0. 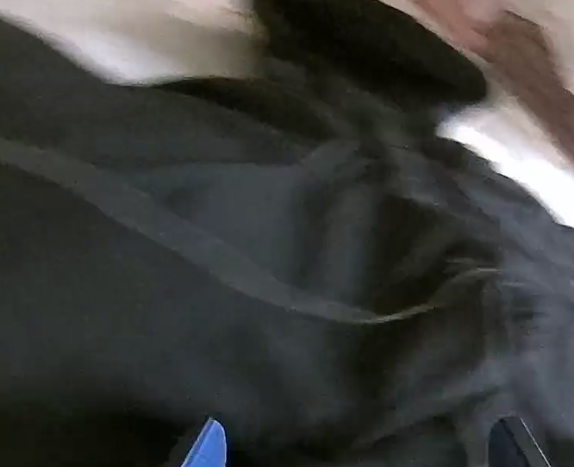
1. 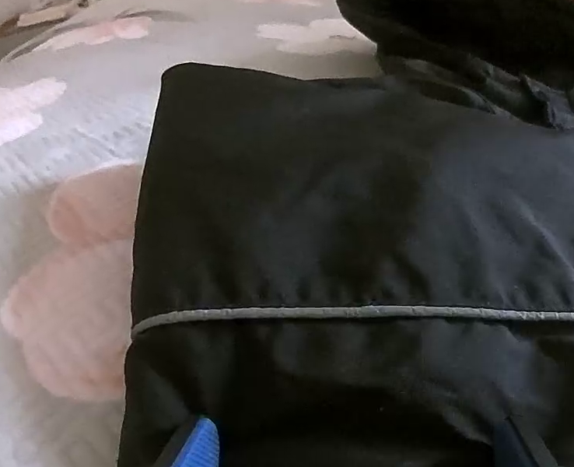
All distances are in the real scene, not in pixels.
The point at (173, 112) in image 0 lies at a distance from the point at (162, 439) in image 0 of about 21.6 centimetres.
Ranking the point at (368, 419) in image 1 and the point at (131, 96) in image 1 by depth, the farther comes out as the point at (131, 96) in image 1.
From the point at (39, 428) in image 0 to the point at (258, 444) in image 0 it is 8.2 centimetres.
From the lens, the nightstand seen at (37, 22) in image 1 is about 128.3 centimetres away.
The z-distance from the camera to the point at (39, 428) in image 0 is 13.3 centimetres.
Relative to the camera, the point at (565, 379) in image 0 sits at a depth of 27.9 centimetres.
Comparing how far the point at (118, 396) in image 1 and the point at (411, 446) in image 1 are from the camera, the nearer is the point at (411, 446) in image 1.
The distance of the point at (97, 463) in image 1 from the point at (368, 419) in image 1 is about 8.7 centimetres.
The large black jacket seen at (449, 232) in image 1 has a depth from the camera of 14.7 centimetres.
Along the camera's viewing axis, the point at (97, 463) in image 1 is 13.0 centimetres out.
